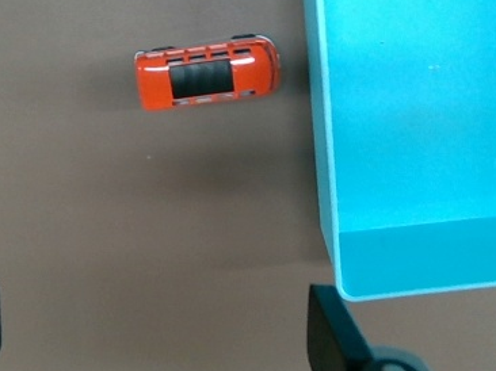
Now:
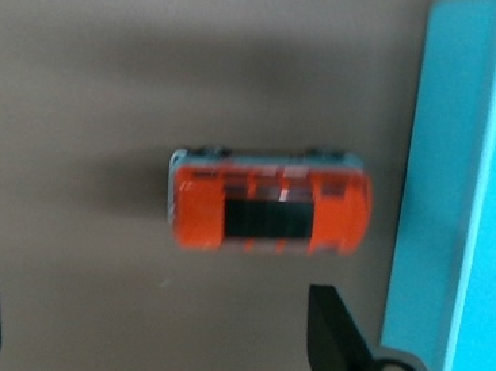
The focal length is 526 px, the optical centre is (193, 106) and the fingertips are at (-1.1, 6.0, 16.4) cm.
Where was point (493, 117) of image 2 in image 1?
out of view
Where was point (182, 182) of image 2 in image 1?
[139, 65]
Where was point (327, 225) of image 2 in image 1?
[243, 78]
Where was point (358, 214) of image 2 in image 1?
[264, 67]
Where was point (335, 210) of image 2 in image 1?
[246, 66]
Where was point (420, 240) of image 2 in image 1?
[315, 87]
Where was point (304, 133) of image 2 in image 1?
[226, 26]
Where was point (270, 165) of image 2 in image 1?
[200, 47]
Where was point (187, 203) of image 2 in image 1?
[145, 79]
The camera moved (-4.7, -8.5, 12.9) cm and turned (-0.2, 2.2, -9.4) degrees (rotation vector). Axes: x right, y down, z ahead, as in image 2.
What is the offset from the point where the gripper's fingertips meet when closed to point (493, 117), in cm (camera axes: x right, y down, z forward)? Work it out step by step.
In image 1: out of view, so can't triangulate
Depth ≈ 23.1 cm
Right of the camera = (x − centre x) × depth / focal length = (493 − 193) × 23.1 / 526 = 13.2 cm
Down from the camera = (y − centre y) × depth / focal length = (117 − 106) × 23.1 / 526 = 0.5 cm
Offset = (right, down, depth) − fingertips = (13.2, 0.5, 23.1) − (-1.1, 6.0, 16.4) = (14.3, -5.5, 6.7) cm
Between the fingers? no
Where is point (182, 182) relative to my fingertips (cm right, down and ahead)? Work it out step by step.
In image 1: (139, 65)
Lens distortion: small
Without the rotation = (139, 65) rotated by (0.2, -2.2, 9.4) degrees = (126, 53)
Shift in y = 53 − 182 = -129 px
Pixels from centre = 53 − 106 = -53 px
Depth = (focal length × move down − pixels from centre × move ahead) / shift = (526 × (-8.5) − (-53) × 12.9) / (-129) = (-4471 − (-683.7)) / (-129) = -3787.3 / (-129) = 29.4 cm
Right of the camera = (x − centre x) × depth / focal length = (182 − 193) × 29.4 / 526 = -0.6 cm
Down from the camera = (y − centre y) × depth / focal length = (182 − 106) × 29.4 / 526 = 4.2 cm
Offset = (right, down, depth) − fingertips = (-0.6, 4.2, 29.4) − (-1.1, 6.0, 16.4) = (0.5, -1.8, 13.0) cm
Between the fingers? no
